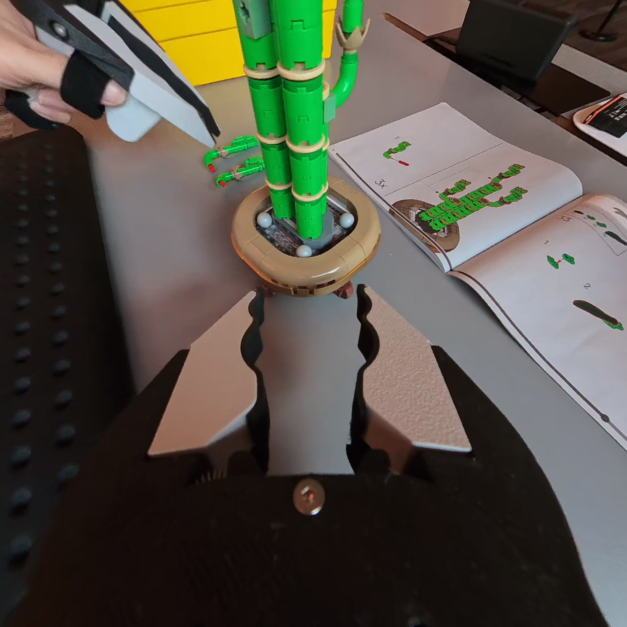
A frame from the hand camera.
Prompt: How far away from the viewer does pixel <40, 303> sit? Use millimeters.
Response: 187 mm.

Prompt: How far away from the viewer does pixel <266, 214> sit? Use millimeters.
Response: 175 mm.

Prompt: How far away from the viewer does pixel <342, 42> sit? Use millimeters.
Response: 111 mm.

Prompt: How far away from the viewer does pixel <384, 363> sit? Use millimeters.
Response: 86 mm.

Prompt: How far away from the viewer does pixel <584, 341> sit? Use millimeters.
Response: 189 mm.

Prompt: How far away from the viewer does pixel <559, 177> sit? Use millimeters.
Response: 251 mm.

